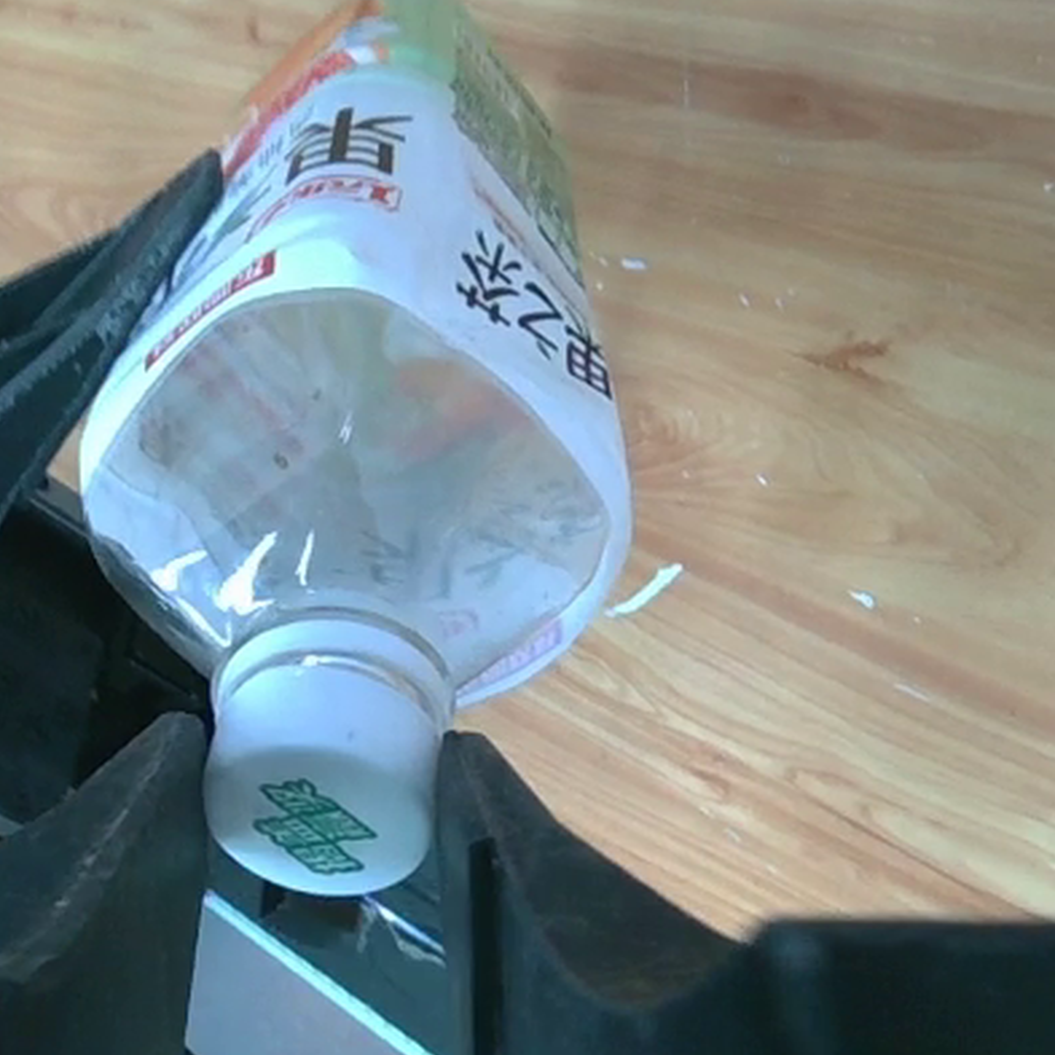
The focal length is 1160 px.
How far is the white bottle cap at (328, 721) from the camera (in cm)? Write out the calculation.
True size ≈ 3.7 cm
Edge pixels: (312, 895), (339, 617)
Size in pixels = sqrt((339 - 312)^2 + (895 - 617)^2) = 279 px
Depth = focal length * true size / size in pixels = 1160 * 3.7 / 279 = 15.4 cm
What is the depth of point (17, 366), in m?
0.23
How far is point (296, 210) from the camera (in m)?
0.17
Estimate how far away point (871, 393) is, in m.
0.33
